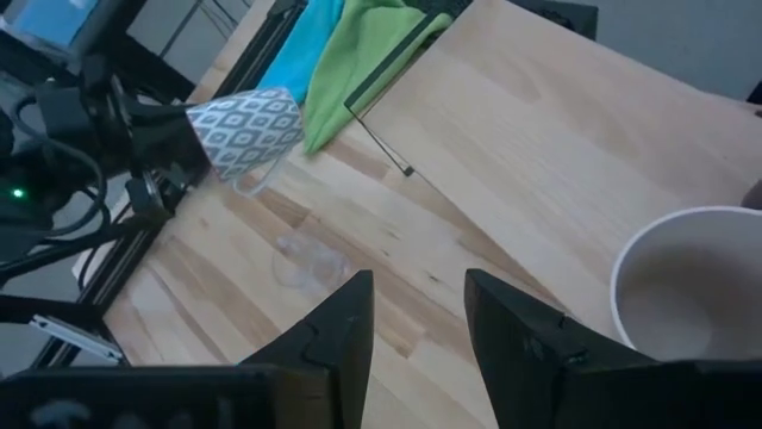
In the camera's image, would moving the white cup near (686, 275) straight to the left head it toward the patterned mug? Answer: yes
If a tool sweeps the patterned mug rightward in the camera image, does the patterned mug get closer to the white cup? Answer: yes
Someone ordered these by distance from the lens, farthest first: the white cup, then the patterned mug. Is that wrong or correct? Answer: wrong
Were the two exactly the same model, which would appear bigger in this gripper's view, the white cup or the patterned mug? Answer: the white cup
